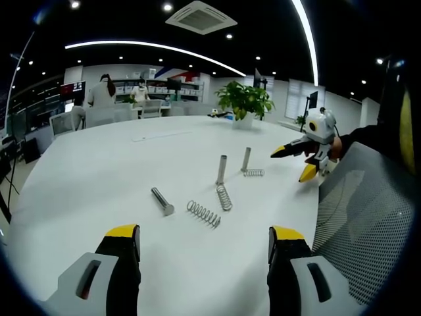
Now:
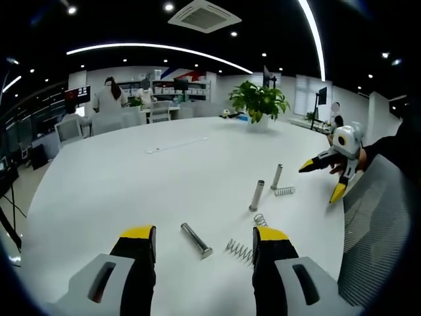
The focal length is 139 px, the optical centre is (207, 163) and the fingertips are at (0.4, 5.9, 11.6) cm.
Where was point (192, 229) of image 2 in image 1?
[160, 192]
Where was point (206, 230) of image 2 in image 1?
[172, 194]
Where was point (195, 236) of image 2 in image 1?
[161, 197]
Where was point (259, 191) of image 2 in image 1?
[223, 165]
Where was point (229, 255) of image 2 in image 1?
[190, 214]
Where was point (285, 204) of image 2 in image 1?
[254, 183]
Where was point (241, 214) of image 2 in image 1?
[206, 186]
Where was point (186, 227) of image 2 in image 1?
[155, 190]
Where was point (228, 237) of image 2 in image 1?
[189, 199]
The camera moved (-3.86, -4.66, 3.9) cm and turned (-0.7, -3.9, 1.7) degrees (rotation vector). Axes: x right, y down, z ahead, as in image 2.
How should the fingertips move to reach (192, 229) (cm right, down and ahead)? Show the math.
Match in image 1: (160, 192)
Lens distortion: too large to triangulate
Depth ≈ 17.8 cm
Right of the camera ≈ -2.1 cm
Down from the camera ≈ 9.2 cm
From the fingertips = (right, down, depth) - fingertips = (-2.1, 9.2, 17.8) - (0.4, 5.9, 11.6) = (-2.5, 3.3, 6.2) cm
Would the fingertips close on that exact spot? no
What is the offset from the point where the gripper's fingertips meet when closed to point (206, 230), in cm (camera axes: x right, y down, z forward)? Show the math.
Match in image 1: (172, 194)
Lens distortion: too large to triangulate
Depth ≈ 19.0 cm
Right of the camera ≈ -0.2 cm
Down from the camera ≈ 9.9 cm
From the fingertips = (right, down, depth) - fingertips = (-0.2, 9.9, 19.0) - (0.4, 5.9, 11.6) = (-0.6, 4.0, 7.4) cm
Would the fingertips close on that exact spot? no
